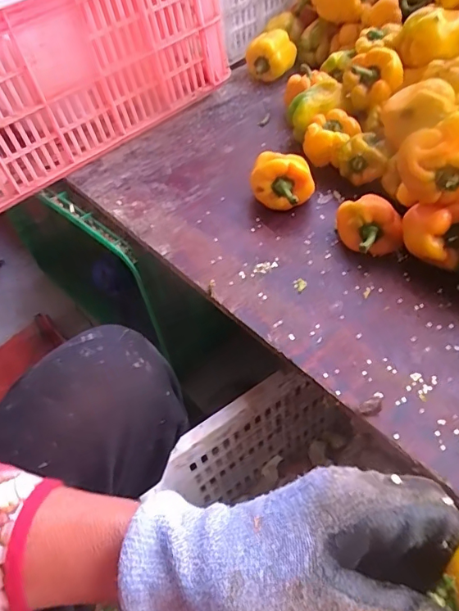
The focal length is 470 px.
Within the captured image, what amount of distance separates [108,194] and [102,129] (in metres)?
0.150

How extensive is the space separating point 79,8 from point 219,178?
0.293m

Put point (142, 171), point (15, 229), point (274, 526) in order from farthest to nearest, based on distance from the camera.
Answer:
point (15, 229) > point (142, 171) > point (274, 526)

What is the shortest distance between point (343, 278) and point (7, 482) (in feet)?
1.376

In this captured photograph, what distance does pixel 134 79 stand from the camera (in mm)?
751

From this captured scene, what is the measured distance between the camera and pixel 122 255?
0.663 meters

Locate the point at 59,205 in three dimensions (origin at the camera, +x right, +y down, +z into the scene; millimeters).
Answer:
(-268, -158, 745)

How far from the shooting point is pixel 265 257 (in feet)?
1.955

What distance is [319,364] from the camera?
0.477 m

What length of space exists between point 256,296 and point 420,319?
180 mm

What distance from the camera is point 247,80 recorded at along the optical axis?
0.943m

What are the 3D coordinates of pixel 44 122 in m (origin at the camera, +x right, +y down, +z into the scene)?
(-0.274, -0.272, 0.701)

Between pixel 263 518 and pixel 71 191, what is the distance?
674 millimetres

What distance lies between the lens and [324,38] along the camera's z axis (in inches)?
35.73

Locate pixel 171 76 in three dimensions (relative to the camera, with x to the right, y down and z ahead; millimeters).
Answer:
(-97, -383, 790)

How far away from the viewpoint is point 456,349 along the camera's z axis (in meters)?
0.481

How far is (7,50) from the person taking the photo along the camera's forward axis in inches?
23.78

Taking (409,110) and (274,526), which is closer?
(274,526)

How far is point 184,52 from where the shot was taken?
2.563 feet

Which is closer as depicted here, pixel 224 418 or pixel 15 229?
pixel 224 418

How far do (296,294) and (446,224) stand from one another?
176 millimetres

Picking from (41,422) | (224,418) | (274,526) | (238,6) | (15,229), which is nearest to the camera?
(274,526)
